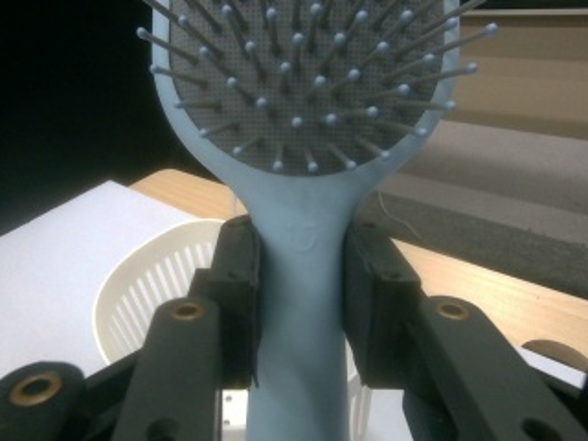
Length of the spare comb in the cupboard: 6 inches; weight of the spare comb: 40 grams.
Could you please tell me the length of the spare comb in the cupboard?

6 inches

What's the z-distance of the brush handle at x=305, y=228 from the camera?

Looks like 0.090 meters.

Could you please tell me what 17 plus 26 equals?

17 plus 26 equals 43.

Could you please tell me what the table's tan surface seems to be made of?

It seems to be made of wood or a wood-like material.

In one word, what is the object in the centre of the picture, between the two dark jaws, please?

Hairbrush

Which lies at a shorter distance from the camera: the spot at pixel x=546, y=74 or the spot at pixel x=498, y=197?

The spot at pixel x=546, y=74 is the nearer one.

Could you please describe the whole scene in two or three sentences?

A dark two-fingered gripper is holding a light blue hairbrush upright by its handle. Behind it, a white slotted basket sits on a table with a light wood surface and a white area. The background is dark on the left, with grey and tan surfaces on the right.

